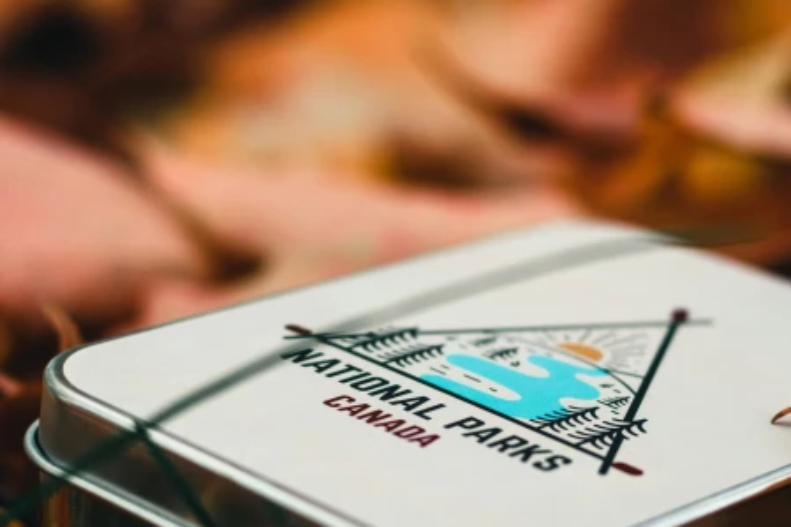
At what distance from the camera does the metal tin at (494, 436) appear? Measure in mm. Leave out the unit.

300

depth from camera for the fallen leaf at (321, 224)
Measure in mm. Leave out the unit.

407

